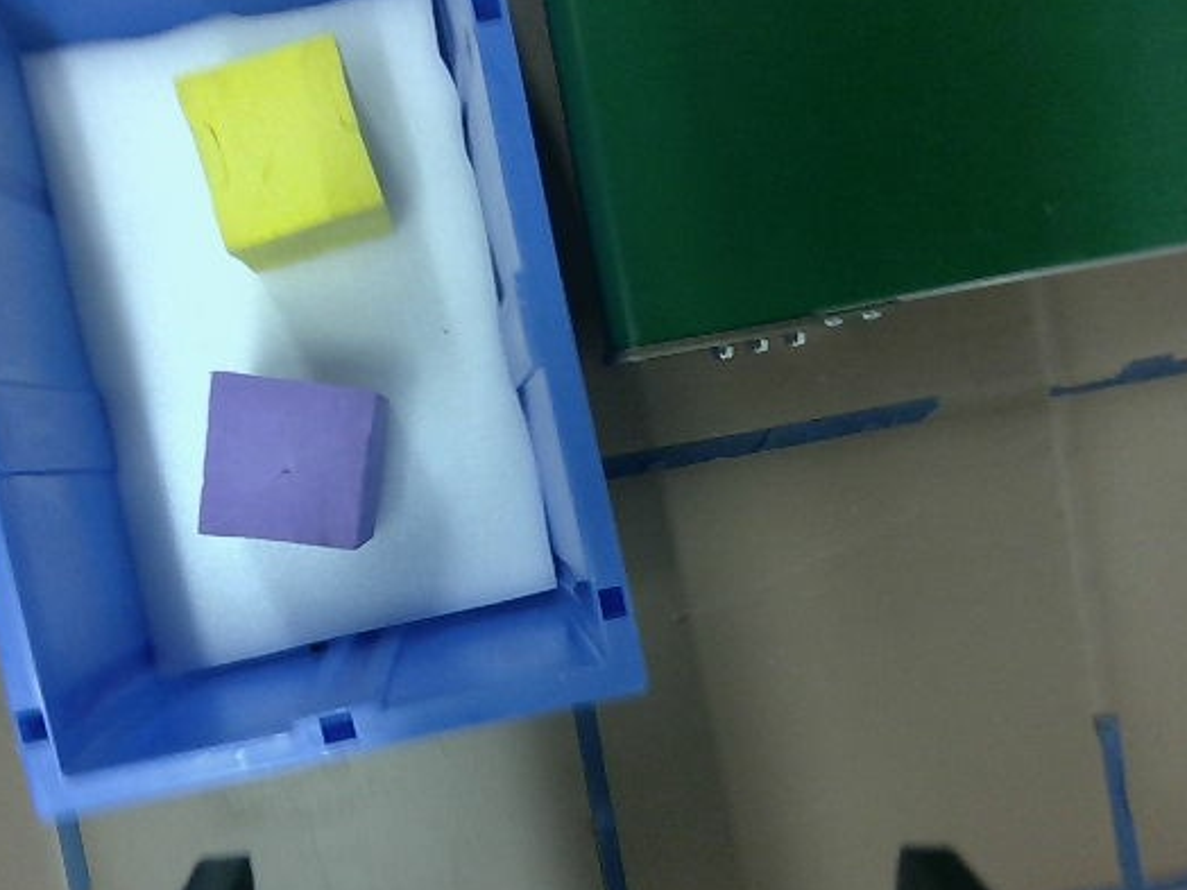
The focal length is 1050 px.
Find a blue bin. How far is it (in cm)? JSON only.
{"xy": [114, 732], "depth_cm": 35.2}
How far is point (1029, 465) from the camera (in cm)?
45.2
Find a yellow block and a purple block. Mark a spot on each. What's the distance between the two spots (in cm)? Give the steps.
Yellow block: pixel (270, 116), depth ≈ 36.6 cm
Purple block: pixel (295, 449), depth ≈ 36.2 cm
Difference in the image plane ≈ 11.7 cm
Depth difference = 36.6 - 36.2 = 0.4 cm
Total distance = √(difference in the image plane² + depth difference²) = √(11.7² + 0.4²) = 11.7 cm
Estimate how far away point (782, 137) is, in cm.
37.9
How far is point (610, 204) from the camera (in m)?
0.379
